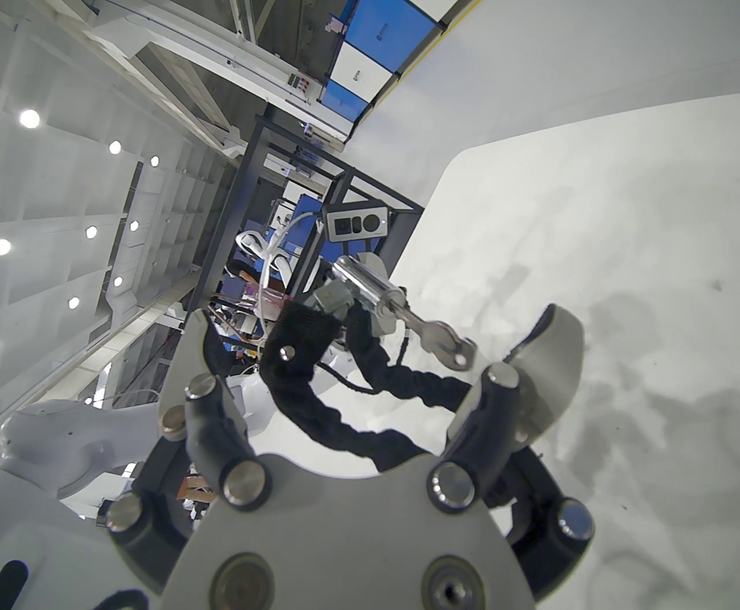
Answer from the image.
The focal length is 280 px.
Between the point at 241,570 and the point at 599,549, the one that lies farther from the camera is the point at 599,549.
Going straight from the point at 599,549 to the point at 106,486 covers 6.4 meters.
The real-world distance between the point at 75,312 and the point at 125,318 is approximately 1.2 meters.
